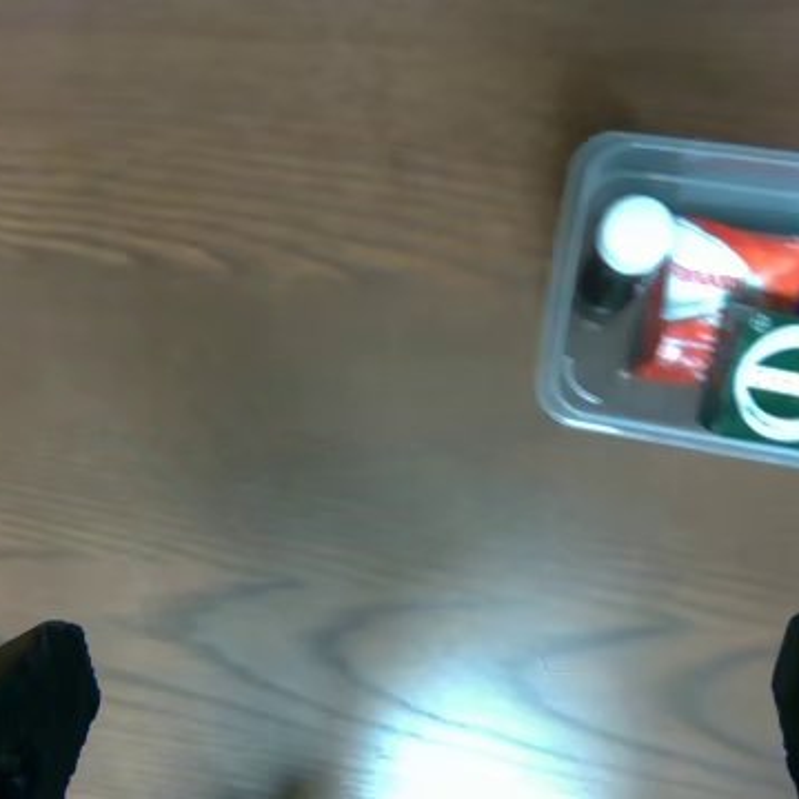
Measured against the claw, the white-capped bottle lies right.
